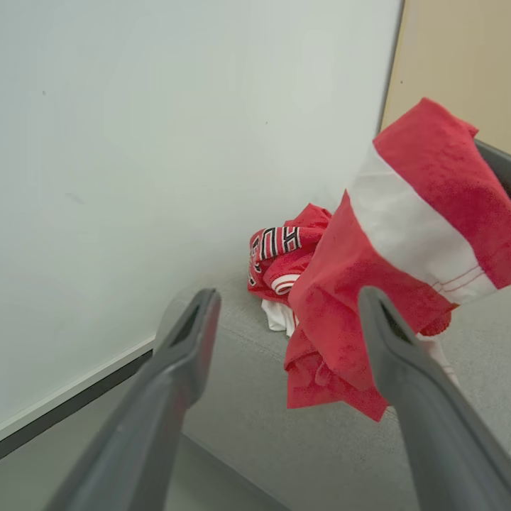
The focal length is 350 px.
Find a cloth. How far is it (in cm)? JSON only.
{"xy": [282, 245], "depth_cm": 45.9}
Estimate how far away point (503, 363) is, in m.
0.432
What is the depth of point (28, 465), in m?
0.601
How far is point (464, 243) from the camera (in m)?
0.188
